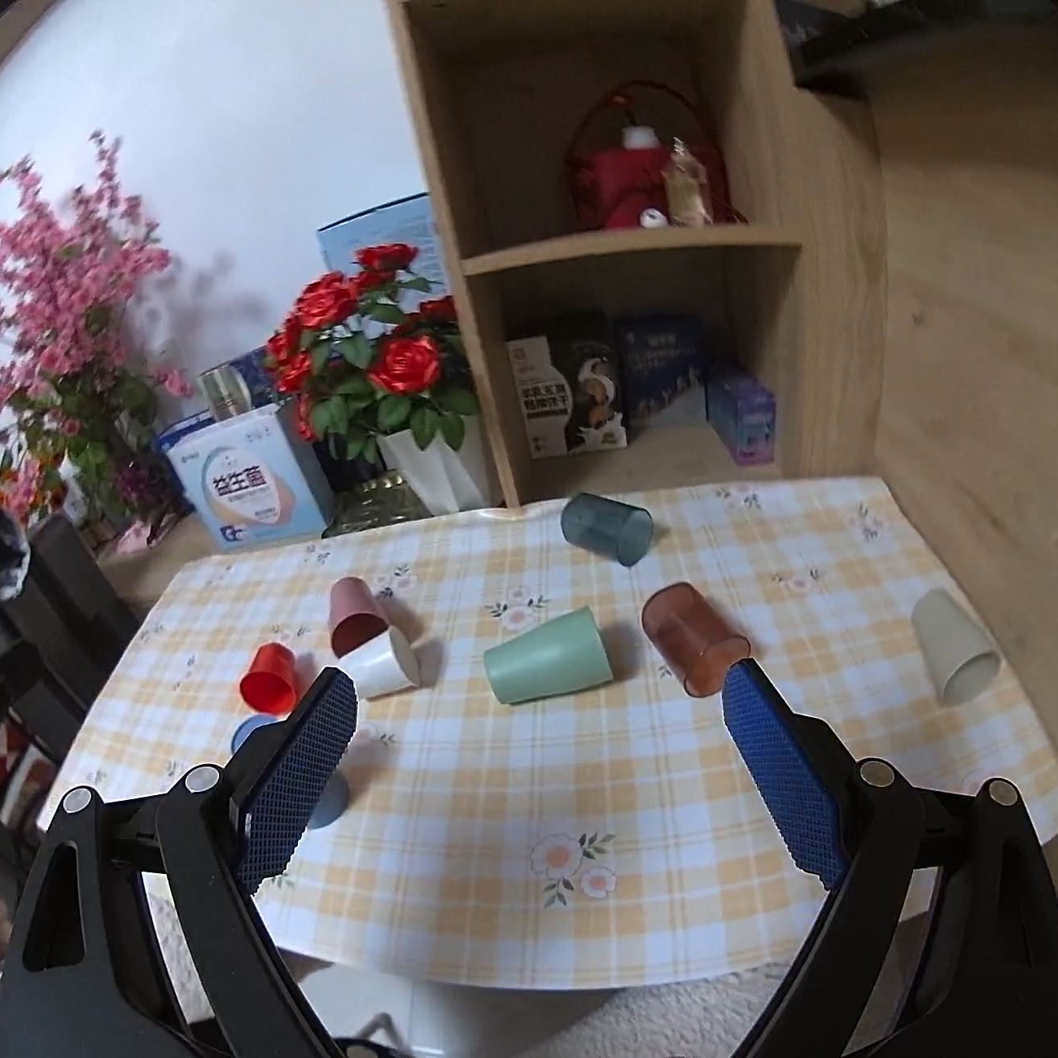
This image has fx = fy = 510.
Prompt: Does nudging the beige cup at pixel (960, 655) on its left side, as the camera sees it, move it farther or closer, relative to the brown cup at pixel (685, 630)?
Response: Farther.

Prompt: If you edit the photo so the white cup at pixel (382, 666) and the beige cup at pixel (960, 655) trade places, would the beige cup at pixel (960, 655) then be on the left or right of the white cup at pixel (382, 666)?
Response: Left.

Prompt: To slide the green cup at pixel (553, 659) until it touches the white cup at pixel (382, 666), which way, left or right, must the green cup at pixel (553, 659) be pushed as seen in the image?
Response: Left.

